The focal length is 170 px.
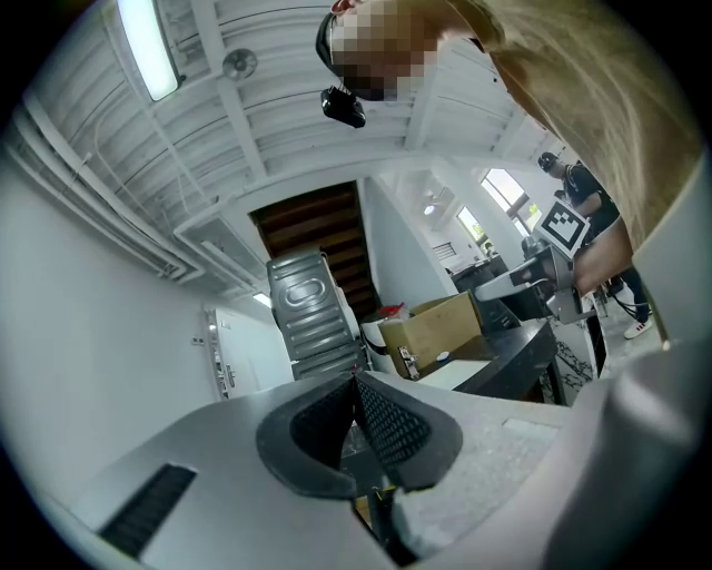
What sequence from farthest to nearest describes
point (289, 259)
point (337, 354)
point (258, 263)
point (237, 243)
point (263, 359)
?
point (263, 359), point (258, 263), point (237, 243), point (289, 259), point (337, 354)

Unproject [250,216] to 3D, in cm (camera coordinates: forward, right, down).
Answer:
(155.5, -114.0, -75.3)

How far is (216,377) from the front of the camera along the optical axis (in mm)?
1686

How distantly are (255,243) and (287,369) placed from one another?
347.0 cm

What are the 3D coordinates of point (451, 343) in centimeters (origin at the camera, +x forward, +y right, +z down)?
(90.7, 56.6, 34.4)

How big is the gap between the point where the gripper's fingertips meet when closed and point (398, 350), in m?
0.838

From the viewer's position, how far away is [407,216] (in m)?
1.496

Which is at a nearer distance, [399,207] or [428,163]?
[399,207]

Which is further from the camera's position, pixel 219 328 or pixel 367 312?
pixel 367 312

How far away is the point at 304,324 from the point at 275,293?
33.7 cm

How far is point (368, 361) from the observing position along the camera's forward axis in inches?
44.58

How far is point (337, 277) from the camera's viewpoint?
8.137 feet

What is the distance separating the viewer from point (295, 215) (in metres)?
1.814

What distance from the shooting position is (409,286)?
1.846 m

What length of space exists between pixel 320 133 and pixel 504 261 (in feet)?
7.388

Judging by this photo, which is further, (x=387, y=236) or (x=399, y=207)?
(x=387, y=236)

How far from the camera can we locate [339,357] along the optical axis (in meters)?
1.098

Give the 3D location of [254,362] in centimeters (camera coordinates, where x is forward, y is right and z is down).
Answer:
(266.1, -189.2, 140.1)

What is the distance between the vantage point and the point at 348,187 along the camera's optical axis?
187.3 cm

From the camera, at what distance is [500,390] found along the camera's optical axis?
383 mm

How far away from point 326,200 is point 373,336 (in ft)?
5.384

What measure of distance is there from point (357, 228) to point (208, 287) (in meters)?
2.527

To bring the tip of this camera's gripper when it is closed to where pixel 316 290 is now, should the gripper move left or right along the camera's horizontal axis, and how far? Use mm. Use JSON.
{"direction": "left", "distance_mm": 314}

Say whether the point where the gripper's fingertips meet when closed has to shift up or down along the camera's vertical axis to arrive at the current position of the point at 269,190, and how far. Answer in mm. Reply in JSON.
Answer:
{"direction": "up", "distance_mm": 966}

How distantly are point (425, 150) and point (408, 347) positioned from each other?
2179 mm

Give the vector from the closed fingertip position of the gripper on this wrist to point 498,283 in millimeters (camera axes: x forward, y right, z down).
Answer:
(81, 187, -58)

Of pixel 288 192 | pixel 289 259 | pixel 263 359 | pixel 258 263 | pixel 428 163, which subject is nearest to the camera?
pixel 289 259
